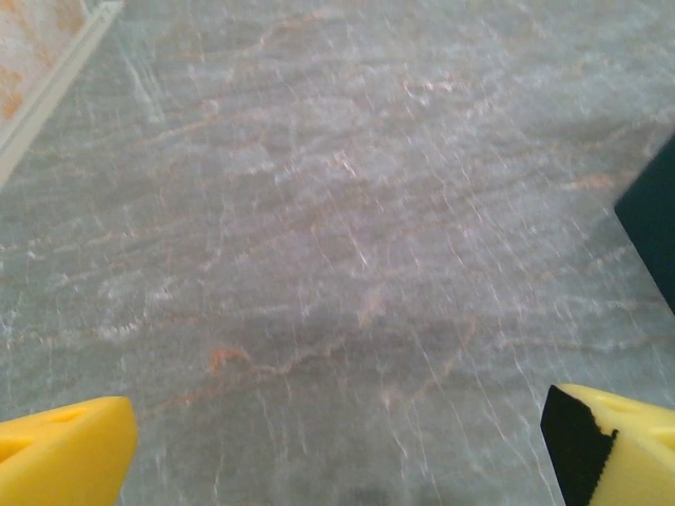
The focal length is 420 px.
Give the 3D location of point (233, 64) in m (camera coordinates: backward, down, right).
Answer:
(-0.335, -0.154, -0.080)

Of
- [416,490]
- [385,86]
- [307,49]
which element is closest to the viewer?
[416,490]

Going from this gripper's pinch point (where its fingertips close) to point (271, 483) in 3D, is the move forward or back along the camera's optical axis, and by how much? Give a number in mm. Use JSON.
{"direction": "forward", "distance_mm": 77}

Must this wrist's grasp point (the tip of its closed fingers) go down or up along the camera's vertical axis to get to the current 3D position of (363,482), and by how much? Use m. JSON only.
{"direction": "down", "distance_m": 0.059}

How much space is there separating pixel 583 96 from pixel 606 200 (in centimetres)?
9.8

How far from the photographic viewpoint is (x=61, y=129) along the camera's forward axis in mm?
300

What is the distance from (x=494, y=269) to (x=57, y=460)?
203 millimetres

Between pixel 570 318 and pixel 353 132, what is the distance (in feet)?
0.572

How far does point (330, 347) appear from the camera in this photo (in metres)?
0.202

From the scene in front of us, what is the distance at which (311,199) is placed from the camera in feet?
0.829

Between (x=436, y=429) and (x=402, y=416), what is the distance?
0.015 m

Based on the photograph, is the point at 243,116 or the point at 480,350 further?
the point at 243,116

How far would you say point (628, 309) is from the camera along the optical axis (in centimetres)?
20.5

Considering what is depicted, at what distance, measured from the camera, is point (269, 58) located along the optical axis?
33.7cm

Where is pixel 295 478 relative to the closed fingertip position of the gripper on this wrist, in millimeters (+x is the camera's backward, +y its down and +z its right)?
(-78, 59, -16)

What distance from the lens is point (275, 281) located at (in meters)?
0.223

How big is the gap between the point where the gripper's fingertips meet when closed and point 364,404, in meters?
0.099

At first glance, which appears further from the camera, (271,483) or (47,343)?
(47,343)

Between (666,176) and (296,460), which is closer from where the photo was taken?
(296,460)

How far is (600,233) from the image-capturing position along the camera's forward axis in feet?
0.757

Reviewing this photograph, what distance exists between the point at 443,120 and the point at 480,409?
19.3 centimetres

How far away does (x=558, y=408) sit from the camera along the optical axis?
8.8cm

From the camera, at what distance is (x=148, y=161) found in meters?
0.278

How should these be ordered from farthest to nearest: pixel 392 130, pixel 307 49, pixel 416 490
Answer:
pixel 307 49 → pixel 392 130 → pixel 416 490

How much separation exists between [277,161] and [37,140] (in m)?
0.178

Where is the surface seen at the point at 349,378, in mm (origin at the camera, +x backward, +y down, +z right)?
(-193, 58, 8)

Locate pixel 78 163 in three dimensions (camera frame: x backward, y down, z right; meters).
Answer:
(-0.279, -0.061, -0.172)
